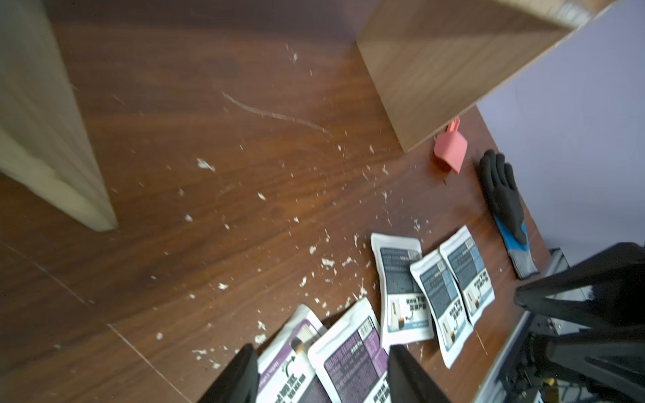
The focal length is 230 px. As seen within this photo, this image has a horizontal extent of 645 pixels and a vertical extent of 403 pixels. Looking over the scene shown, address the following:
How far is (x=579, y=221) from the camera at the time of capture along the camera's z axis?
0.503m

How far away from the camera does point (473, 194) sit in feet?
1.478

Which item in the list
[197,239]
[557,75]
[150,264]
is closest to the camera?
[150,264]

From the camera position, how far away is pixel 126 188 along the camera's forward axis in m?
0.196

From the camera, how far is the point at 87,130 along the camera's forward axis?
0.643 ft

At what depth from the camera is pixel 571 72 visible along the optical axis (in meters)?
0.465

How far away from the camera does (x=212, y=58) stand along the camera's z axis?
10.77 inches

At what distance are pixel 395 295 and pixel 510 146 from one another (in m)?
0.519

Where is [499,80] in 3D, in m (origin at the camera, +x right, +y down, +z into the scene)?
(0.194, -0.124, 0.264)

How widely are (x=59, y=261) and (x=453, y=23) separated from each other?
43.9 centimetres

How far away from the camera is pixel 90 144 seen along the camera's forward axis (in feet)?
0.635

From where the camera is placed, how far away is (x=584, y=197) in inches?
19.21

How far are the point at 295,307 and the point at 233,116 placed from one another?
0.205 metres

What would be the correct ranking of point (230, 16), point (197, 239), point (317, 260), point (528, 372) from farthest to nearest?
point (528, 372)
point (230, 16)
point (317, 260)
point (197, 239)

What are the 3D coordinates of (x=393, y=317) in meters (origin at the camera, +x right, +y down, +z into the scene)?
(0.085, 0.130, 0.265)

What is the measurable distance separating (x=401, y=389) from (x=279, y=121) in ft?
0.903

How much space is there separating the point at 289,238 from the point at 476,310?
12.29 inches

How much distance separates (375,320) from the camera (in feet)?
0.865

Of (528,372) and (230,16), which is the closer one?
(230,16)

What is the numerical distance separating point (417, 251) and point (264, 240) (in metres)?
0.218

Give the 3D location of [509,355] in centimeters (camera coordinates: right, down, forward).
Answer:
(30.6, 23.5, 36.0)

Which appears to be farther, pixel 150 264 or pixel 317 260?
pixel 317 260
